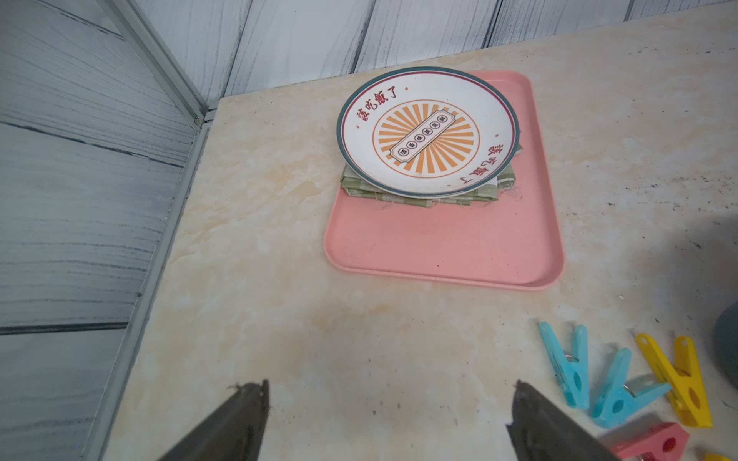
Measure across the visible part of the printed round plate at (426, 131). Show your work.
Real span ≈ 19.1 cm
Edge pixels: (336, 132), (518, 132)
Span in pixels = 518 - 336 = 182 px
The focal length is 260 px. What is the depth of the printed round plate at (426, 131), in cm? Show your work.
Distance = focal length · real span / span in pixels = 260 · 19.1 / 182 = 27.3 cm
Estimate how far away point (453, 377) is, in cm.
19.4
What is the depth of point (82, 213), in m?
0.280
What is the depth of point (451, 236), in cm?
25.0
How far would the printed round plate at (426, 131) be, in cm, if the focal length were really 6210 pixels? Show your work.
Distance = focal length · real span / span in pixels = 6210 · 19.1 / 182 = 651.7 cm
